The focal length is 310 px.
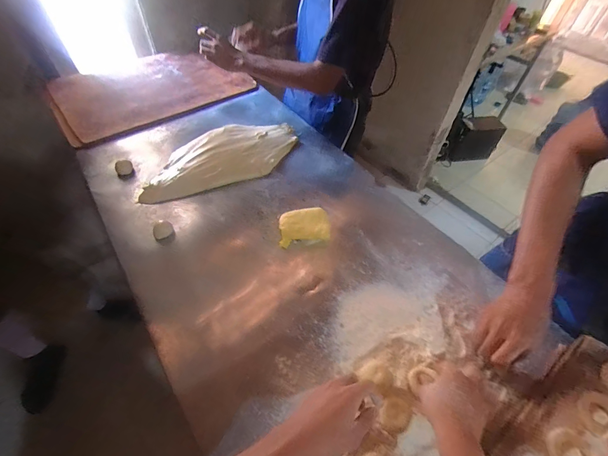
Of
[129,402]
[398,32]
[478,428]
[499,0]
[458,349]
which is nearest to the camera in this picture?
[478,428]

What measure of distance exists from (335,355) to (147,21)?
125.7 cm

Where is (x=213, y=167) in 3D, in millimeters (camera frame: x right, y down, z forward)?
(-224, -150, 768)

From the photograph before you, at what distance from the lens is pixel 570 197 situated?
0.514 meters

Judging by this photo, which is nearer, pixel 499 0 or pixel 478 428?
pixel 478 428

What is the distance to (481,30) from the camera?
1361 millimetres

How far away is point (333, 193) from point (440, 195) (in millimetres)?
1567

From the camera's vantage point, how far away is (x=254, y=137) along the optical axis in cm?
86.3

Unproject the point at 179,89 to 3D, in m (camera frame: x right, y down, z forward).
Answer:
(-0.415, -0.464, 1.030)

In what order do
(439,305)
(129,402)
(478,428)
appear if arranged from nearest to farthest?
(478,428)
(439,305)
(129,402)

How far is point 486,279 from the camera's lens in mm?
643

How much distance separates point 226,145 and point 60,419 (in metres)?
1.380

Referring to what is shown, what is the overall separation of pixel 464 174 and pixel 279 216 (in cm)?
191.0

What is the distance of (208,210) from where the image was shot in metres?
0.734

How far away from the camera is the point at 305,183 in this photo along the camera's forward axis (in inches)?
31.68

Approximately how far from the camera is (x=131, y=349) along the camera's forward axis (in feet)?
4.605

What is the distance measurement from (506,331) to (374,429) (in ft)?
0.840

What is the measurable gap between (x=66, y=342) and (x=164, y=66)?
3.719ft

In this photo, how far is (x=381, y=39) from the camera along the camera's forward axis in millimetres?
807

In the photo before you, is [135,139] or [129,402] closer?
[135,139]

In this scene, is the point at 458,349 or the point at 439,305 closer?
the point at 458,349

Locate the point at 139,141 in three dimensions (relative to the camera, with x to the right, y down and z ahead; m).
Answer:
(-0.455, -0.239, 0.851)

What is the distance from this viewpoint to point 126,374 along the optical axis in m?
1.417
